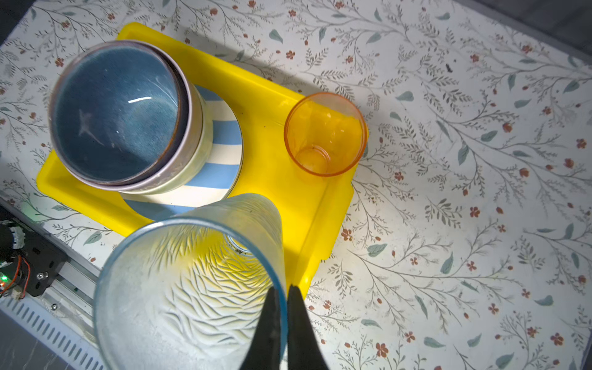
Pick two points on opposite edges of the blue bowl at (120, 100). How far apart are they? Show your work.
Real size ≈ 14.5 cm
Edge pixels: (49, 113), (188, 113)
Size in pixels = 188 - 49 = 139 px
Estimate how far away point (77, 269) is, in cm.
34.3
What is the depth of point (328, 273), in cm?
32.8
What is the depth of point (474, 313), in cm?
31.3
